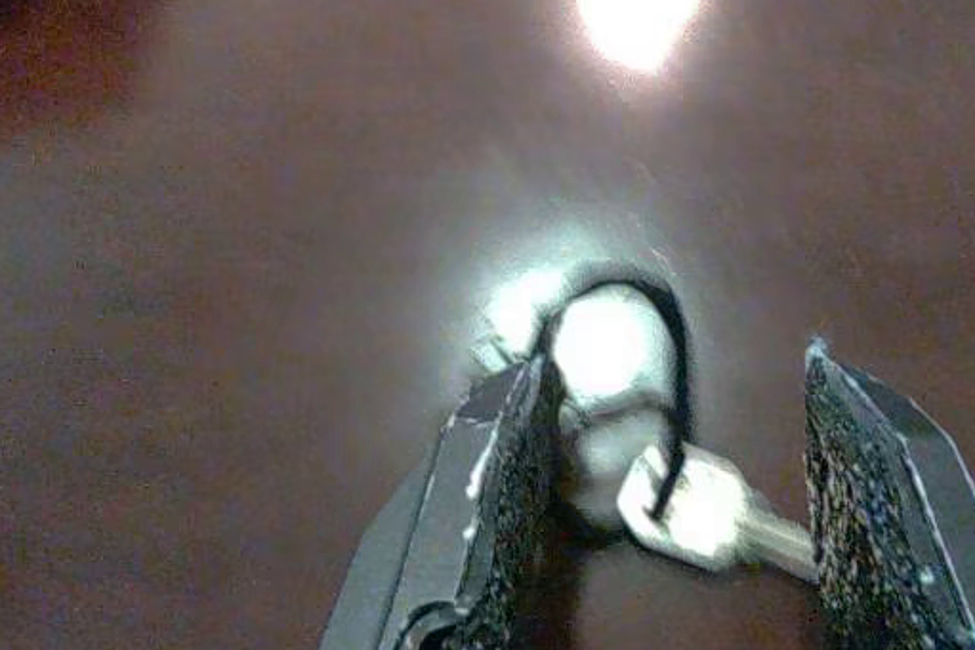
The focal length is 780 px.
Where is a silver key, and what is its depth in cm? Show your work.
Location: (720, 525)
Edges: (705, 569), (740, 474)
Apparent size = sqrt((740 - 705)^2 + (569 - 474)^2) = 101 px
Actual size ≈ 1.6 cm
Distance from the camera = focal length * actual size / apparent size = 780 * 1.6 / 101 = 12.4 cm
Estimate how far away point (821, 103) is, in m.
0.174
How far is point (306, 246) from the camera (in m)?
0.158
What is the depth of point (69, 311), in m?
0.153
